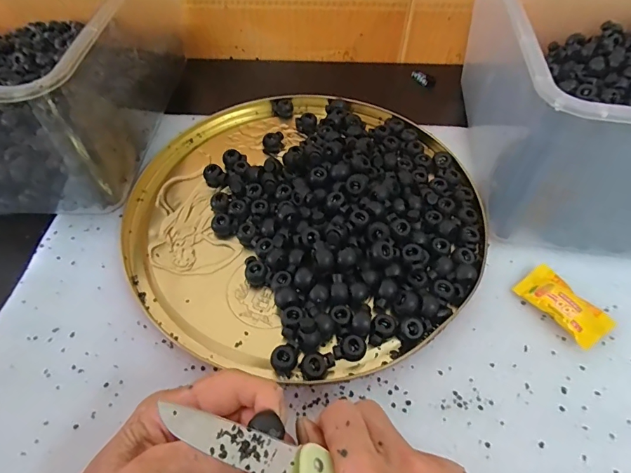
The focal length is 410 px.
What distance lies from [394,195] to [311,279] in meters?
0.106

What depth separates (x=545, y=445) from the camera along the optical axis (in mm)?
253

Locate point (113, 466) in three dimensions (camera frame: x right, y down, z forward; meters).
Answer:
(-0.094, 0.107, 0.188)

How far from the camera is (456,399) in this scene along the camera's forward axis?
269 millimetres

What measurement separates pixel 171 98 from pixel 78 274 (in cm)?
22.4

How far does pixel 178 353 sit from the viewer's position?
0.286m

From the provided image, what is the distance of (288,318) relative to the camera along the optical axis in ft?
0.936

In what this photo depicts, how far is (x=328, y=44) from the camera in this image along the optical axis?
51.6 centimetres

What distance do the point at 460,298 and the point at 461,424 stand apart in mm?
84

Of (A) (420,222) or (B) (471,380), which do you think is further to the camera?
(A) (420,222)

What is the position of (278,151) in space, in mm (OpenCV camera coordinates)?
(-37, -85, 406)

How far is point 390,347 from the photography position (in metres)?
0.287

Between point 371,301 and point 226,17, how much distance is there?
384mm

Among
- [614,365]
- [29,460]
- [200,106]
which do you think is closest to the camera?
[29,460]

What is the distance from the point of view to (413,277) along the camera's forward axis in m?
0.308

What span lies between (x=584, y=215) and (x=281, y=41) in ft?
1.276

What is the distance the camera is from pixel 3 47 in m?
0.395

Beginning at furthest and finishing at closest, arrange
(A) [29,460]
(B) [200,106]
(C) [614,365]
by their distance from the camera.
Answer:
1. (B) [200,106]
2. (C) [614,365]
3. (A) [29,460]

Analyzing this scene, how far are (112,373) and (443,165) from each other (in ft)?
1.048

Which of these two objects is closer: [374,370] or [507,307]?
[374,370]

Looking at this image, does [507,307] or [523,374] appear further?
[507,307]

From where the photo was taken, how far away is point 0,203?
1.094ft

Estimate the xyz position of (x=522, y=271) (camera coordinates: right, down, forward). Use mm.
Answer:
(162, 27, 326)
